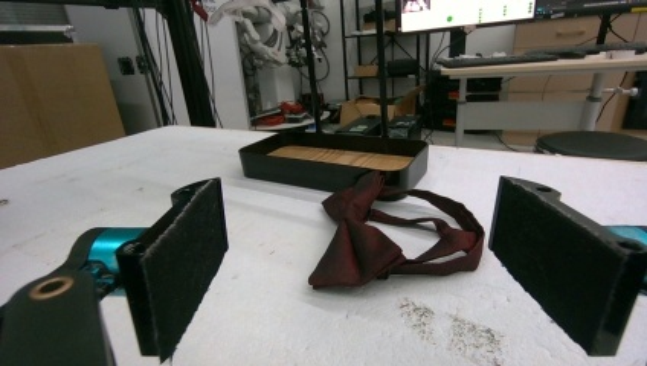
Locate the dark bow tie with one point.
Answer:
(382,232)

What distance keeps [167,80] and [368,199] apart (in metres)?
1.585

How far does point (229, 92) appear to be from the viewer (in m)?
2.495

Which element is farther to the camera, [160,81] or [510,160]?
[160,81]

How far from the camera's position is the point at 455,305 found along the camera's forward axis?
17.8 centimetres

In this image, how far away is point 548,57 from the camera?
1.311m

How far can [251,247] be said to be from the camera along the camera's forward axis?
24.7cm

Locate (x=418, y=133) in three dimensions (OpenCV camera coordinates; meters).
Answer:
(0.568, -0.291, 1.978)

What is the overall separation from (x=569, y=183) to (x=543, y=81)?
7.190 feet

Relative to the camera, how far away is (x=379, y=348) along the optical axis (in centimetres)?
15.8

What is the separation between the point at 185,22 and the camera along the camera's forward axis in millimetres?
1329

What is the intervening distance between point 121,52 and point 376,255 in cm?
238.1

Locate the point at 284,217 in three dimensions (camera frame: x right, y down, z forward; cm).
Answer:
(-3.3, 3.0, 28.6)

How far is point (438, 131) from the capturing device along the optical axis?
2.822 metres

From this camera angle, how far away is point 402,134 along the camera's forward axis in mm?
1732

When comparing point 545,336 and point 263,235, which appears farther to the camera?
point 263,235

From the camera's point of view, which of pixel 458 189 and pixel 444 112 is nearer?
pixel 458 189

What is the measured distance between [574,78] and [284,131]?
224.2 centimetres
